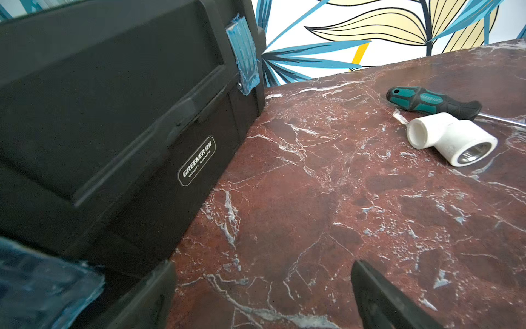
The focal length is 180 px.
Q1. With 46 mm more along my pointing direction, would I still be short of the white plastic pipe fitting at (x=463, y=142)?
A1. Yes.

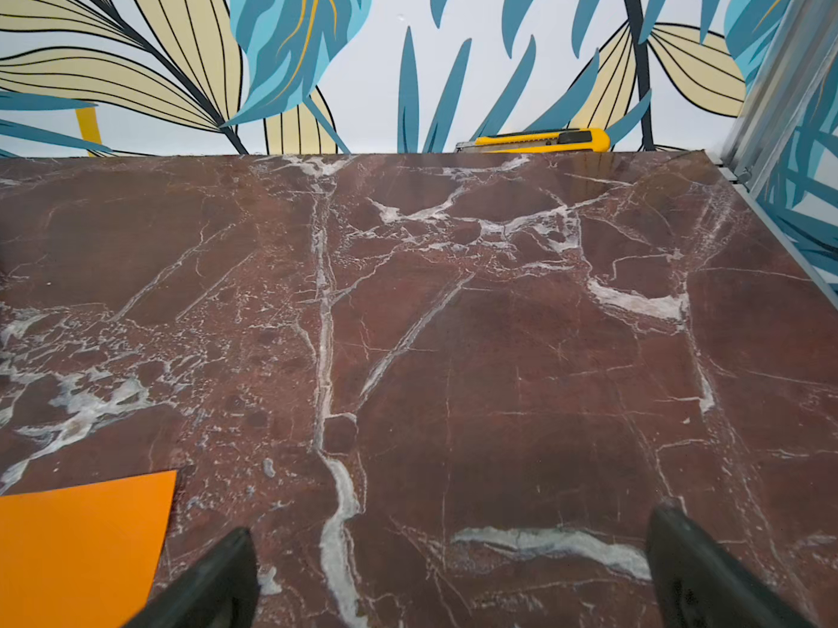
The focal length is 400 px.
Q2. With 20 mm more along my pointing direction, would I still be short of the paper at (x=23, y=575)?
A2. Yes.

